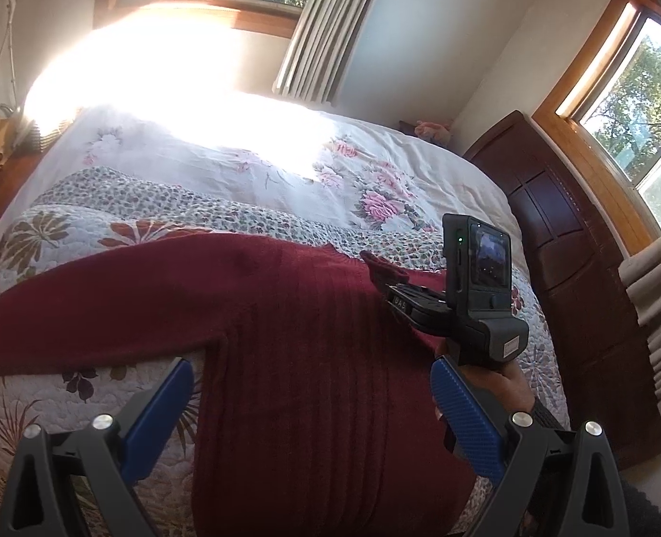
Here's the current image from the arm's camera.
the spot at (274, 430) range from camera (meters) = 0.31
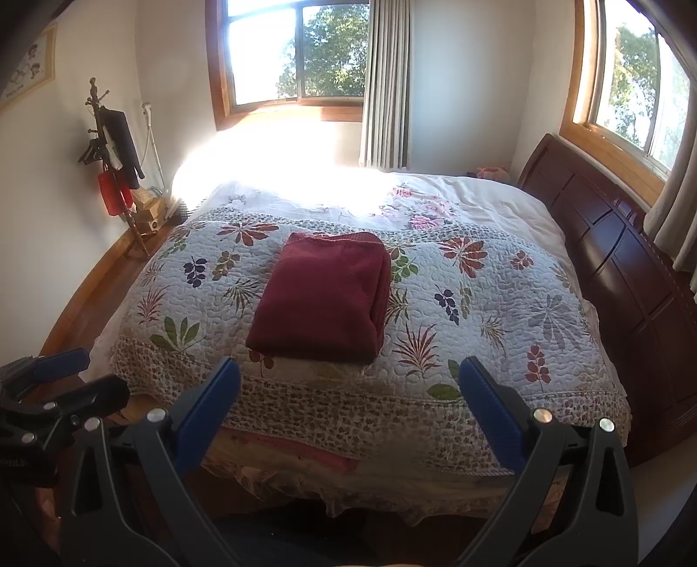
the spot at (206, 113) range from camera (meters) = 1.84
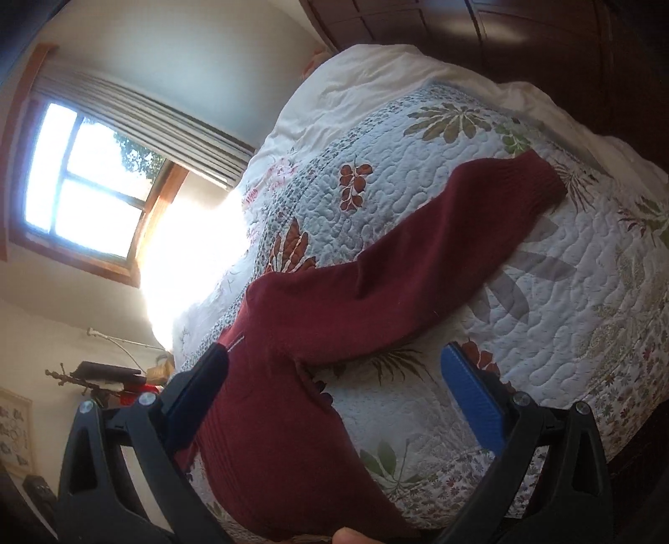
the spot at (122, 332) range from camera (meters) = 2.14
